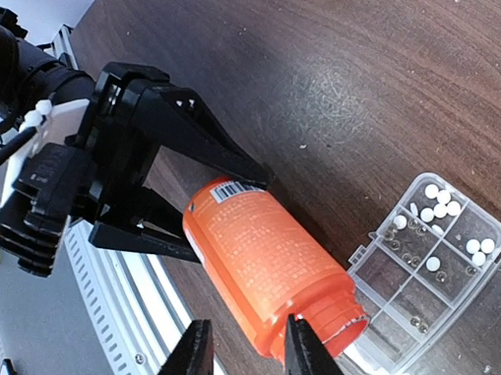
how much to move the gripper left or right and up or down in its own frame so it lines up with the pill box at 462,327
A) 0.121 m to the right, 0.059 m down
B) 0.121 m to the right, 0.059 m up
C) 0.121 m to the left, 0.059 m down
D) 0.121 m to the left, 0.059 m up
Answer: A
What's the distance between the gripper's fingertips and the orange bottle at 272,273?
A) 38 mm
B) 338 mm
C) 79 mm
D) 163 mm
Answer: A
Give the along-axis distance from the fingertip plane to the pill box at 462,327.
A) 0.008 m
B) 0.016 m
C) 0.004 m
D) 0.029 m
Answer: D
